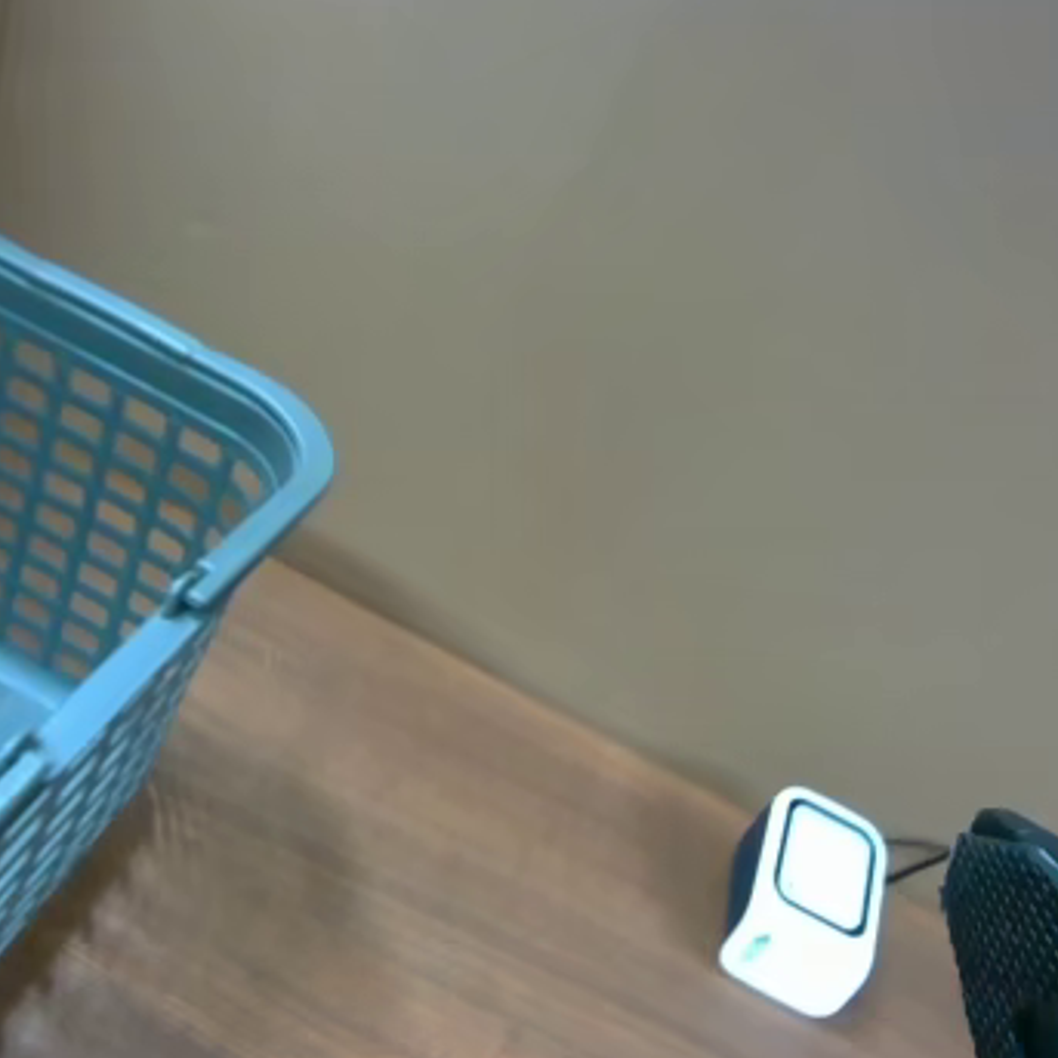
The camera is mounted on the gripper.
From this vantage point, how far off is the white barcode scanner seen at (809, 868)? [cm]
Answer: 68.3 centimetres
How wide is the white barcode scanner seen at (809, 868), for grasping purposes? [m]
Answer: 0.100 metres
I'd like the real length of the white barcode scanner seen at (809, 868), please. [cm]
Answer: 14.2 centimetres
